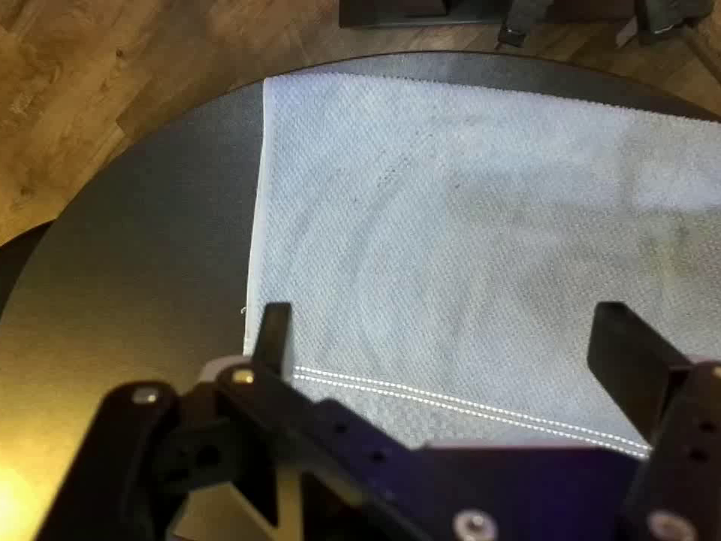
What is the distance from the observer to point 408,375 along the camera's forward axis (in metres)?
0.524

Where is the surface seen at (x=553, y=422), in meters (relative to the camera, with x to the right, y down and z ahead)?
(0.174, 0.137, 0.503)

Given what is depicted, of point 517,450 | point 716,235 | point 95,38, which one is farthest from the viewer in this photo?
point 95,38

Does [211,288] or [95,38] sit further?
[95,38]

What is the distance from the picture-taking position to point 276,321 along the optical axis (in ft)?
0.465

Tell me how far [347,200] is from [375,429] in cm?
41.8

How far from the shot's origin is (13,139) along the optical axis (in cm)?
141.7

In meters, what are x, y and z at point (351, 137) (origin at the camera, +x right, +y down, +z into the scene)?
(-0.008, -0.117, 0.487)

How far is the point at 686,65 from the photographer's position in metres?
1.090

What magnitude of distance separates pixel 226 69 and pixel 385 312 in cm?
95.9

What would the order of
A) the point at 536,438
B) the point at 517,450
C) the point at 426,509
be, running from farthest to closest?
the point at 536,438
the point at 517,450
the point at 426,509

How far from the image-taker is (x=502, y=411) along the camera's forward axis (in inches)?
20.14

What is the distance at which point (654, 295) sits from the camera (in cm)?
46.6

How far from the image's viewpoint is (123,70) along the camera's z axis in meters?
1.313

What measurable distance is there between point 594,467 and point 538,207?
403mm

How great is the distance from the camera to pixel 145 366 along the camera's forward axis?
0.594m

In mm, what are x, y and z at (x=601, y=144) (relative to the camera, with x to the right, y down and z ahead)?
(194, -101, 451)

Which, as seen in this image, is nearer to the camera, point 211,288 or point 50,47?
point 211,288

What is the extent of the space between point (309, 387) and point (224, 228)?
0.584 feet

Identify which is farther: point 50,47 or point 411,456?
point 50,47

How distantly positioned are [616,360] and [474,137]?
348 millimetres

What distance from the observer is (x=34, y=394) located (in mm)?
639

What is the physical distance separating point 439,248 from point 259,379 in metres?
0.394
